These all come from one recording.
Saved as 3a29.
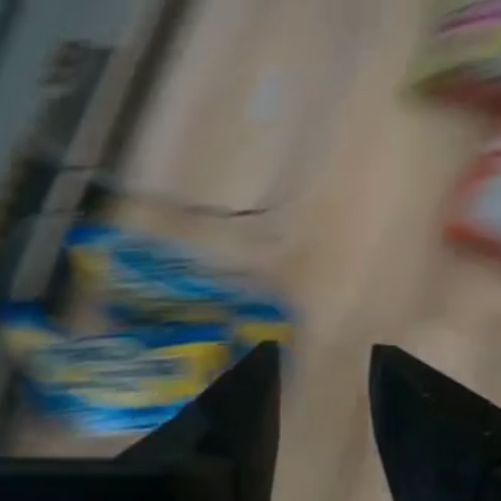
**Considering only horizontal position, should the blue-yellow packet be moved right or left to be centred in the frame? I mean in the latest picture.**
Right

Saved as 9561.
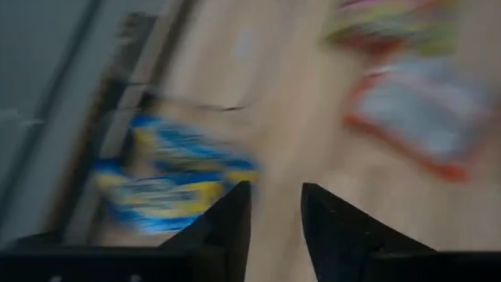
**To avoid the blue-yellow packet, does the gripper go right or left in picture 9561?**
Right

